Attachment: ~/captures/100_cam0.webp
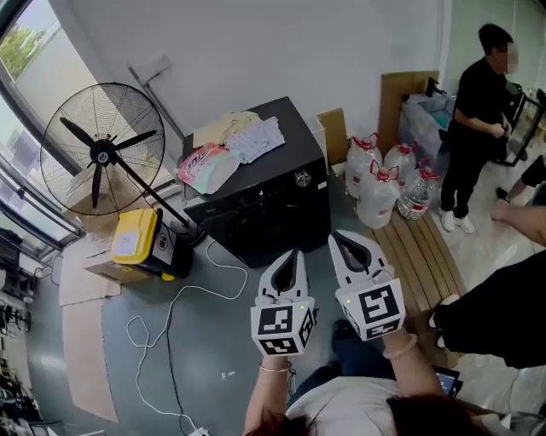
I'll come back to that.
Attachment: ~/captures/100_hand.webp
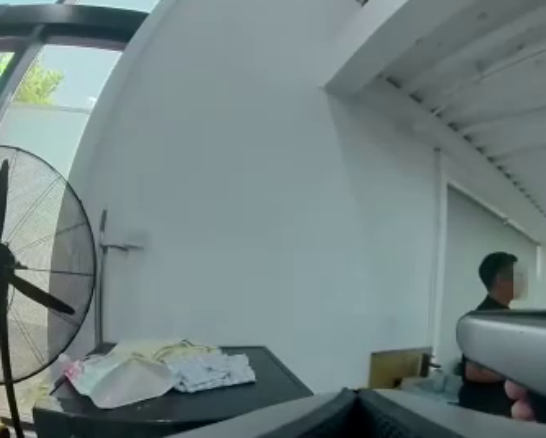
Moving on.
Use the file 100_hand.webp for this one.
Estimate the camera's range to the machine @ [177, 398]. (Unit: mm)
436

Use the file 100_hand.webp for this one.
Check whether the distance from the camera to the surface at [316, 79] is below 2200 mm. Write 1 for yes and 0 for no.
1

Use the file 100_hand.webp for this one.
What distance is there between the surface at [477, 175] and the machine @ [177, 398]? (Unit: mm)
2833

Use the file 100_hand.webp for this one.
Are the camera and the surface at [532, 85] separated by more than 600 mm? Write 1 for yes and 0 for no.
1

